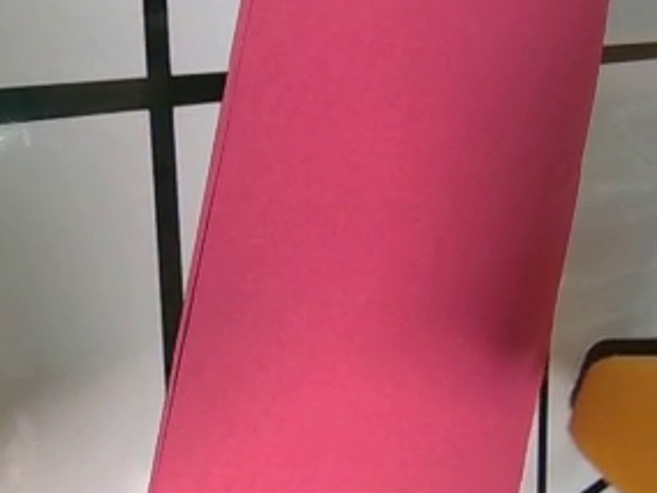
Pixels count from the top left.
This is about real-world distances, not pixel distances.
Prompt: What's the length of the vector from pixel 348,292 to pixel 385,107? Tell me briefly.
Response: It comes to 0.030 m.

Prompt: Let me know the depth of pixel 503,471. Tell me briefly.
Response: I'd say 0.192 m.

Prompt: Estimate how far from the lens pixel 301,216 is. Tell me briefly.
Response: 0.137 m or so.

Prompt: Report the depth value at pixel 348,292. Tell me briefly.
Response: It's 0.147 m away.

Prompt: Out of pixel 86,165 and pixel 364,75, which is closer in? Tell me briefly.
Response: Closer: pixel 86,165

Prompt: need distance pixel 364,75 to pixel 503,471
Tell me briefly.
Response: That's roughly 0.091 m.

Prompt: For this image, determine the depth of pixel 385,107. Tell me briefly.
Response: Somewhere near 0.149 m.

